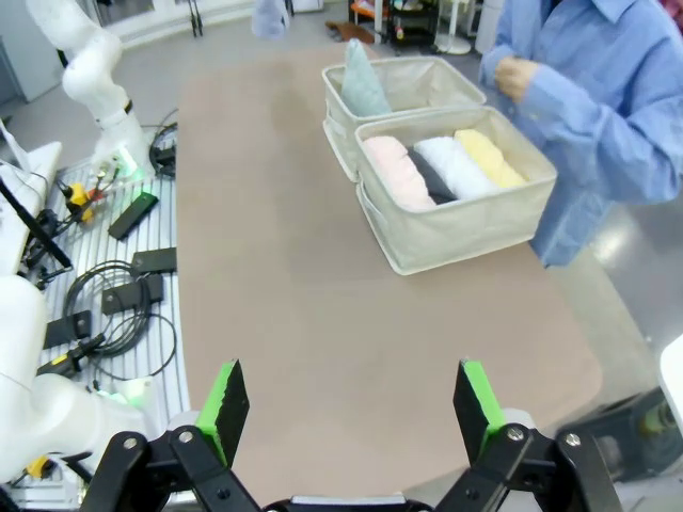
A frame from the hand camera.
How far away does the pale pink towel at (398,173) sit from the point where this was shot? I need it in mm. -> Depth: 584 mm.
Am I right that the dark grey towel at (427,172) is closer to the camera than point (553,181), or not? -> No
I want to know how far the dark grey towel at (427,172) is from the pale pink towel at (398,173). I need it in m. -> Just about 0.081 m.
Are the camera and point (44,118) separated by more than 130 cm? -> Yes
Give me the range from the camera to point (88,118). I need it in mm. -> It's roughly 2621 mm from the lens.
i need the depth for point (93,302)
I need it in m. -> That's 0.753 m.
